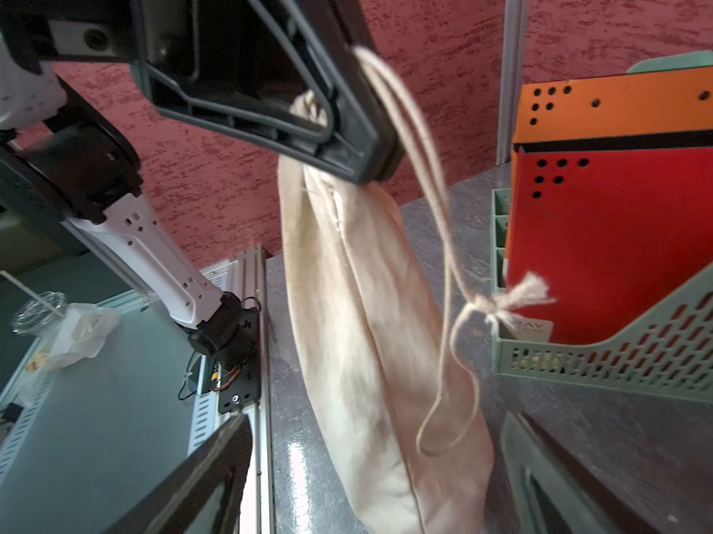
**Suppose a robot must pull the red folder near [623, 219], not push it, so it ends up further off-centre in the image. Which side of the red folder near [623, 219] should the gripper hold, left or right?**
right

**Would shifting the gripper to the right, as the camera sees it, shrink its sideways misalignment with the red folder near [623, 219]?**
yes

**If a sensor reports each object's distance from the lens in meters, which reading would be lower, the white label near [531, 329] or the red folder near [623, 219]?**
the red folder

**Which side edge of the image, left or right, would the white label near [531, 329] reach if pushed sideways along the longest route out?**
left

